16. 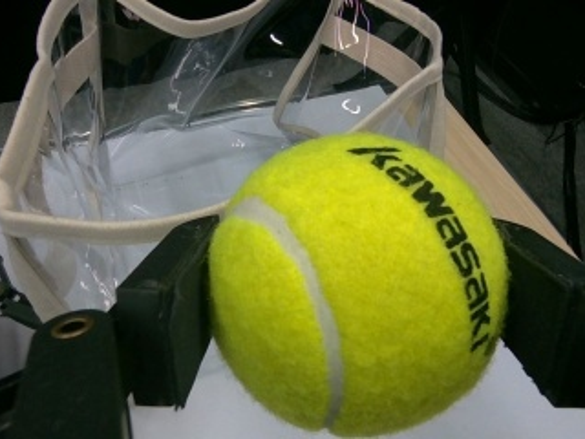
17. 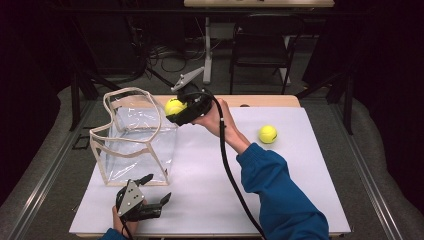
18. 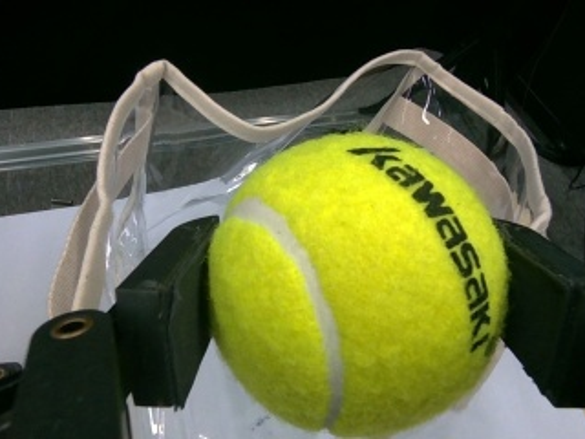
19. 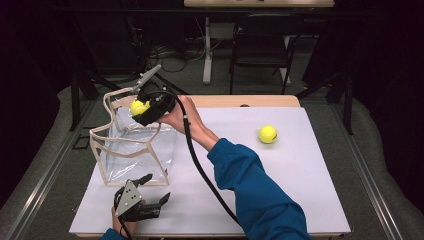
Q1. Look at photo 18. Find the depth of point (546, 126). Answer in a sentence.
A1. The distance from the camera to point (546, 126) is 143.1 cm.

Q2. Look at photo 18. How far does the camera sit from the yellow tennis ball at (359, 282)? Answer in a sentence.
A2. The camera sees the yellow tennis ball at (359, 282) at a depth of 5.2 cm.

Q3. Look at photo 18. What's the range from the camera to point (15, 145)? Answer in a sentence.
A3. Point (15, 145) appears at a camera distance of 124.7 cm.

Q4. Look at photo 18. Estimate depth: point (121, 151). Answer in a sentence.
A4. The depth of point (121, 151) is 21.7 cm.

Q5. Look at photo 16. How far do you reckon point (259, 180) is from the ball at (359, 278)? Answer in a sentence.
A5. The ball at (359, 278) lies at a distance from point (259, 180) of about 2.4 cm.

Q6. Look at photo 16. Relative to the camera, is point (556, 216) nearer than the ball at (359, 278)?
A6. no

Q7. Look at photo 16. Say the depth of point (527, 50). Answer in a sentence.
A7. The camera sees point (527, 50) at a depth of 135.3 cm.

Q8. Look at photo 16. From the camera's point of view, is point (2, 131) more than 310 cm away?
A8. no

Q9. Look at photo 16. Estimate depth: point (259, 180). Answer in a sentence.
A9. The camera sees point (259, 180) at a depth of 6.6 cm.

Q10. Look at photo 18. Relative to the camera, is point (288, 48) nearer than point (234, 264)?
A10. no

